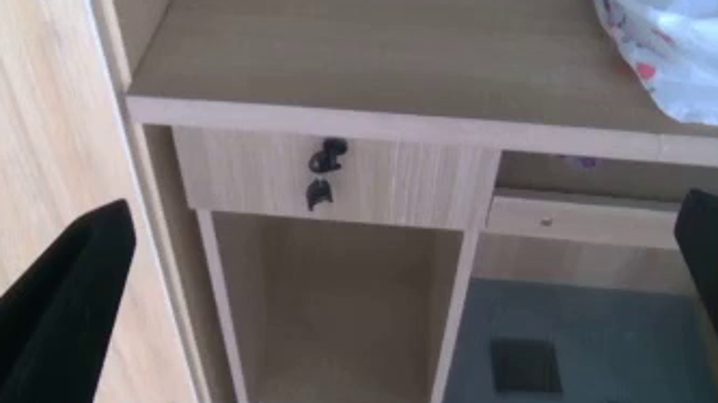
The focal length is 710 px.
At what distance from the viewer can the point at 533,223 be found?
2.163 ft

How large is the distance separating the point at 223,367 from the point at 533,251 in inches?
22.43

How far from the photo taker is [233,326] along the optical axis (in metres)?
0.830

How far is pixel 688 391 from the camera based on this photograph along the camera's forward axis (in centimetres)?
113.2

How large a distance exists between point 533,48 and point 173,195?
36.1cm

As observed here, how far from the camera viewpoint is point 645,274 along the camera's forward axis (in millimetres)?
1230

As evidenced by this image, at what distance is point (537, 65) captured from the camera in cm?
62.5

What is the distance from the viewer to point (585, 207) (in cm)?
64.2

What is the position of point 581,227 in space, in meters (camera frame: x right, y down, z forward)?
(0.203, 0.025, 0.658)

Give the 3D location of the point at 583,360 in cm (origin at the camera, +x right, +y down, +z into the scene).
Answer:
(36.6, 26.4, 115.8)

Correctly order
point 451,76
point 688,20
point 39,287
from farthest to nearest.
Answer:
point 451,76 → point 688,20 → point 39,287

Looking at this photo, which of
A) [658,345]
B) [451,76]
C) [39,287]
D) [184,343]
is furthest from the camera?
[658,345]

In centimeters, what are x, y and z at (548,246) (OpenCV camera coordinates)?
(31.6, 7.9, 119.7)

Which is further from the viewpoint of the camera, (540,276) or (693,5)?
(540,276)

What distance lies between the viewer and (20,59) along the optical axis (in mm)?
547

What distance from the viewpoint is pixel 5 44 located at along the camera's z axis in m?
0.536

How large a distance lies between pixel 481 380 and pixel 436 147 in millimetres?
635

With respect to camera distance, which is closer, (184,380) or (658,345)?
(184,380)

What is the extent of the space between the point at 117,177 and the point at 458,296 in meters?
0.373

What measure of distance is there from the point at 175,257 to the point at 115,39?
0.811ft

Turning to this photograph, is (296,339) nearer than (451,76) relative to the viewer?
No

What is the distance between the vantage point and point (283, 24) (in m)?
0.649

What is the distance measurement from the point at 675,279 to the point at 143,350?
91.2cm
